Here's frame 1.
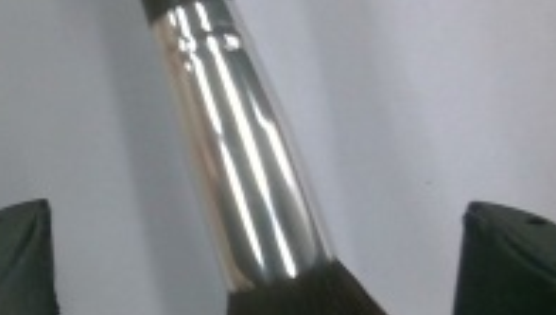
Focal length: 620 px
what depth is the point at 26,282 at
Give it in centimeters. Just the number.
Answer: 8.0
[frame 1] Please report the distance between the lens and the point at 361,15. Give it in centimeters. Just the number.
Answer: 18.8
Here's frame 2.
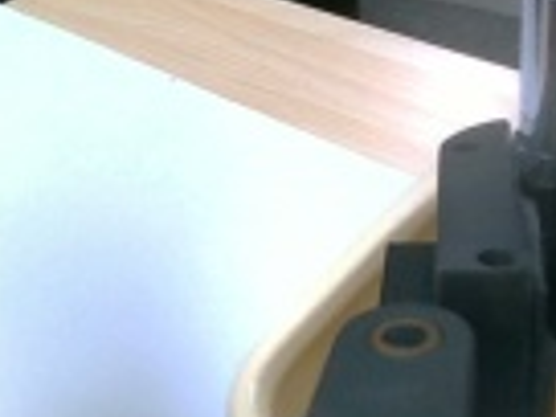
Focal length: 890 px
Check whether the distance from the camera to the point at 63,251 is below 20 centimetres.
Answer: no
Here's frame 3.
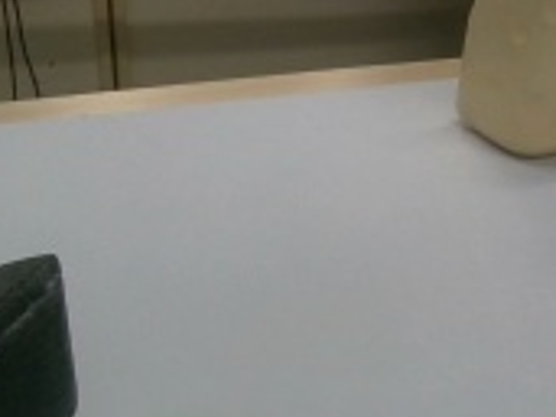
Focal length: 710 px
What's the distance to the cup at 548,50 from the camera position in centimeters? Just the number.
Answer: 39.1
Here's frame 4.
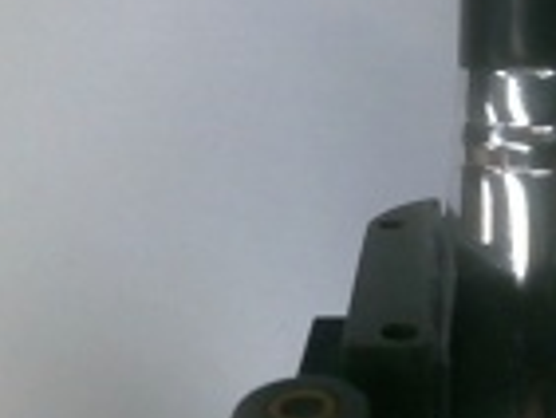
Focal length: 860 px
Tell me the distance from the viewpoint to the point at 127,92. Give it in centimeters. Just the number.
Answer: 23.9
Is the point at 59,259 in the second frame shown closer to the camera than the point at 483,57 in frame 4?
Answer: no
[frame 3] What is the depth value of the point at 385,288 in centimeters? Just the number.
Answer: 30.4
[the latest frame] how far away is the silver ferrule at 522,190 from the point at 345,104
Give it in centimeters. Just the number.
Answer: 14.4
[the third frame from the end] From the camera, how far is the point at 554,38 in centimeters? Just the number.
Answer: 8.1
